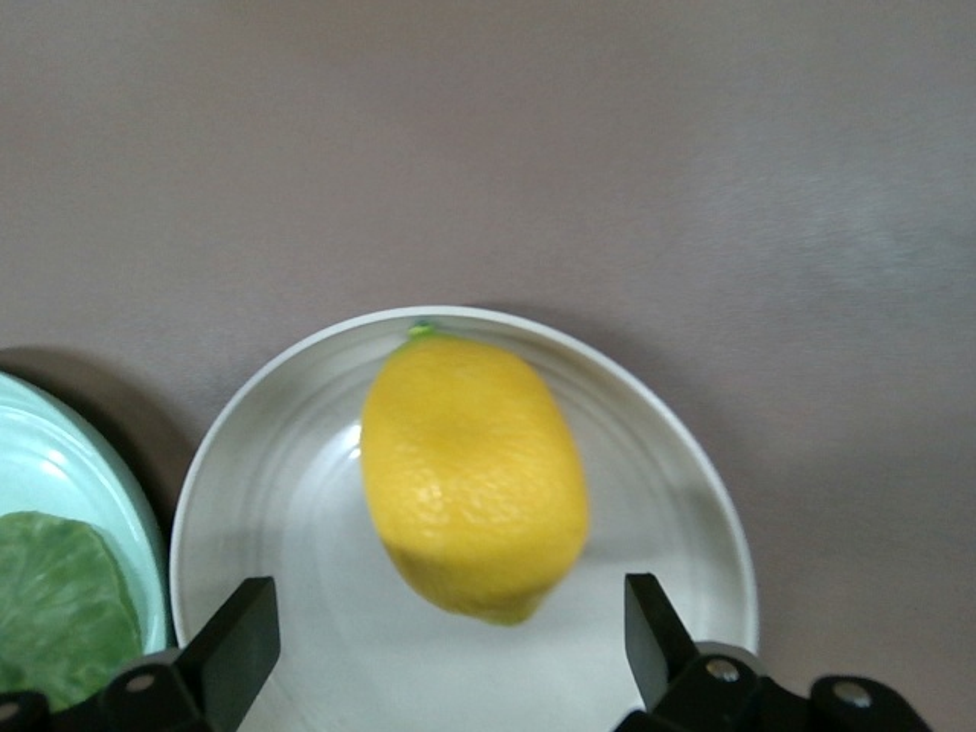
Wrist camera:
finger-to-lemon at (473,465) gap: 35 millimeters
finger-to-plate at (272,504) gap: 104 millimeters
